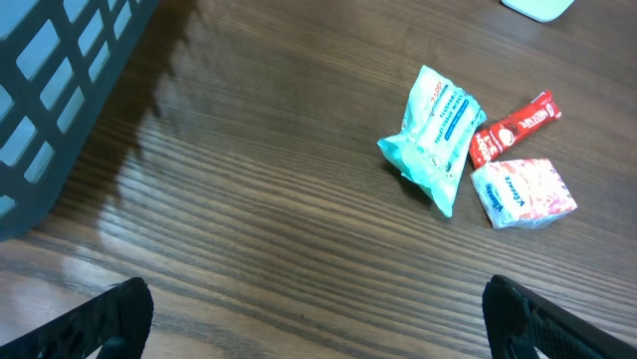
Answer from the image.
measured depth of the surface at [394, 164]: 258 mm
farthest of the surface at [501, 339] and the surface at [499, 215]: the surface at [499, 215]
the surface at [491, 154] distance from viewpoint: 304 mm
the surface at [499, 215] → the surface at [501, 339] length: 215 mm
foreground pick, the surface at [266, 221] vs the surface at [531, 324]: the surface at [531, 324]
